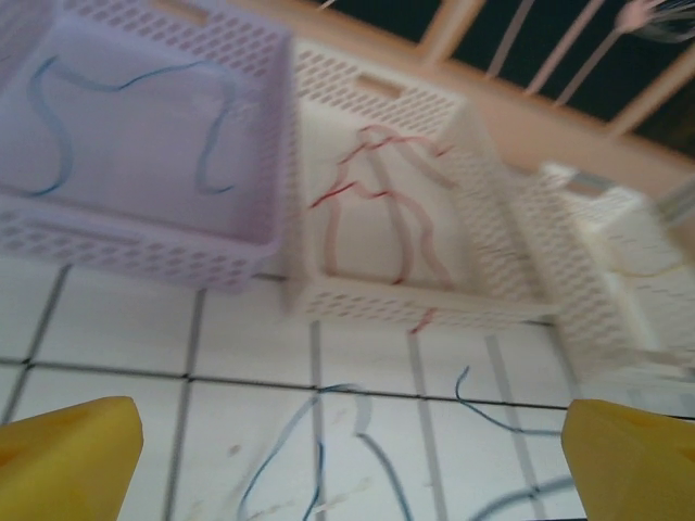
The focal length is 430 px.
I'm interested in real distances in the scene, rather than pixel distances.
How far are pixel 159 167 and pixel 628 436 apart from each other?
1.374 ft

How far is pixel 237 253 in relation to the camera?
29.6cm

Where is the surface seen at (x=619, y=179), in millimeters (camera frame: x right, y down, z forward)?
(497, -151, 771)

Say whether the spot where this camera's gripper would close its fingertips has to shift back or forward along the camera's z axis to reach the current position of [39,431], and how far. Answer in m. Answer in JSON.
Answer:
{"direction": "back", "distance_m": 0.019}

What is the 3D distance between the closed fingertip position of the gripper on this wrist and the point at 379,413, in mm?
279

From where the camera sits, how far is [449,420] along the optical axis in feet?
1.244

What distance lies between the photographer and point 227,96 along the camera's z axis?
504 mm

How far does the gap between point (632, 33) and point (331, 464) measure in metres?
0.632

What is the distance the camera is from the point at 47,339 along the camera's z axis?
0.288 meters

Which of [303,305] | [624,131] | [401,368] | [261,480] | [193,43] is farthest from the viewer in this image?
[624,131]

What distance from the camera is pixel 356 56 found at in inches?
20.51

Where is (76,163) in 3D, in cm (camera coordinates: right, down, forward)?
(-23.5, -8.7, 37.2)

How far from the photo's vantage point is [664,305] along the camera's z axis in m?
0.618

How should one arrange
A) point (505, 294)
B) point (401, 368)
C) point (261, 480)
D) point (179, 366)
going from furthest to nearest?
point (505, 294) → point (401, 368) → point (179, 366) → point (261, 480)

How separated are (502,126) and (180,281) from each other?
1.752 feet

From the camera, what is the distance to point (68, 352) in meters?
0.289

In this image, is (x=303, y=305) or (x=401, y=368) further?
(x=401, y=368)

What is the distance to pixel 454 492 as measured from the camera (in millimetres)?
343

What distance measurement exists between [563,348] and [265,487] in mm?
373

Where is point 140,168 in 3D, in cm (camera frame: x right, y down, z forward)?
(-19.0, -8.7, 39.6)

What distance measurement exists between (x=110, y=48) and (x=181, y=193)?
8.54 inches

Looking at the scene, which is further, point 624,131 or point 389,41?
point 624,131

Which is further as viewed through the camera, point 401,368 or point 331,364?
point 401,368

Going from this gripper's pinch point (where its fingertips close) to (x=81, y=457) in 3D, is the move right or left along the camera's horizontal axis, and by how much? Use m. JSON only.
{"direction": "left", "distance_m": 0.048}

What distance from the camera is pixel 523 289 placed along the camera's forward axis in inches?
17.35

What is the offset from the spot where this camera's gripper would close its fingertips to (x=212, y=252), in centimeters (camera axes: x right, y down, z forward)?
(-9.4, -4.2, 20.6)

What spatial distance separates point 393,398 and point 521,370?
0.542ft
